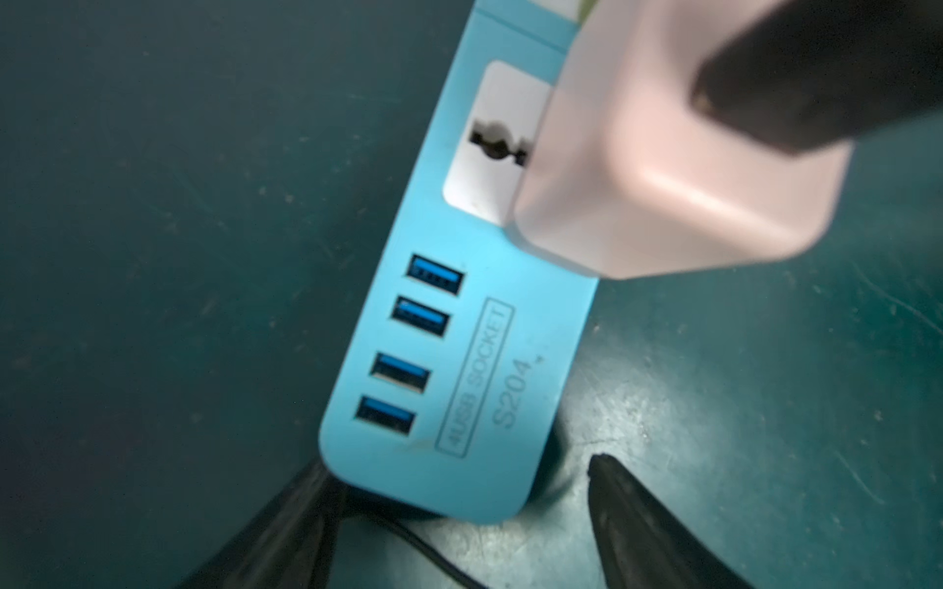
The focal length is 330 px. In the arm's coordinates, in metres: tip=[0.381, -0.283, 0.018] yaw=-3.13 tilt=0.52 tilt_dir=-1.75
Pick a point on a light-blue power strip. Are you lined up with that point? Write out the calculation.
Light-blue power strip: at (443, 403)
Going straight down, the gripper lands at: (466, 466)
Gap right in the picture ≈ -0.008 m
Gap up in the picture ≈ 0.026 m
Picture right, in the arm's axes = (cos(yaw), sin(yaw)) = (cos(-3.13), sin(-3.13)) = (-1.000, -0.012)
Picture up, in the arm's axes = (-sin(yaw), cos(yaw)) = (0.012, -1.000)
Move = gap right × picture right + gap up × picture up = -0.008 × (-1.000, -0.012) + 0.026 × (0.012, -1.000) = (0.008, -0.026) m
New position = tip + move = (0.381, -0.283) + (0.008, -0.026) = (0.389, -0.309) m
Length of the move = √(0.008² + (-0.026)²) = 0.027 m
Lined up (within 0.02 m)? 0.027 ≥ 0.02, so no
